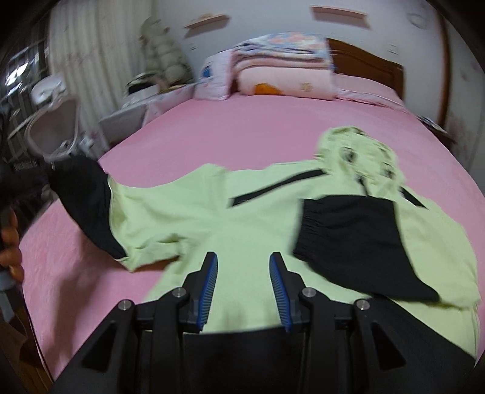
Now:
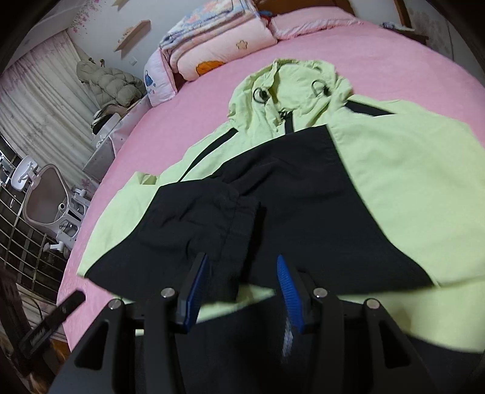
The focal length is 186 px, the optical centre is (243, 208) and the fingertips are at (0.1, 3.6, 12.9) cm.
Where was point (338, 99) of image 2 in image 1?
[398, 185]
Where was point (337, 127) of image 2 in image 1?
[399, 205]
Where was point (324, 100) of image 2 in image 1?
[389, 181]
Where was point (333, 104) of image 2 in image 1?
[396, 187]
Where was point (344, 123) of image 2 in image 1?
[402, 204]
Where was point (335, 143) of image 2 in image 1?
[397, 215]
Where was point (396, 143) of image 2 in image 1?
[426, 227]
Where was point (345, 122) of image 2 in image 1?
[403, 203]
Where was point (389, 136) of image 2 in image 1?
[424, 221]
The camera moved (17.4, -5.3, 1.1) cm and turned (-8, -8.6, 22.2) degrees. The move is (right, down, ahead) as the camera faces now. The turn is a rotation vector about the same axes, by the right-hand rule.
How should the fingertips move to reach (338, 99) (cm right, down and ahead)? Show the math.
Match in image 1: (398, 185)
Lens distortion: too large to triangulate
Estimated depth: about 21.0 cm
Right of the camera: about 13.7 cm
Down from the camera: about -15.9 cm
Offset = (right, down, depth) - fingertips = (13.7, -15.9, 21.0) - (0.1, 3.6, 12.9) = (13.6, -19.5, 8.1) cm
Would the fingertips close on that exact spot? no
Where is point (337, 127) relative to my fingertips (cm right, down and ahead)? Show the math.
Match in image 1: (399, 205)
Lens distortion: too large to triangulate
Estimated depth: about 18.7 cm
Right of the camera: about 11.3 cm
Down from the camera: about -9.8 cm
Offset = (right, down, depth) - fingertips = (11.3, -9.8, 18.7) - (0.1, 3.6, 12.9) = (11.2, -13.4, 5.8) cm
Would the fingertips close on that exact spot? no
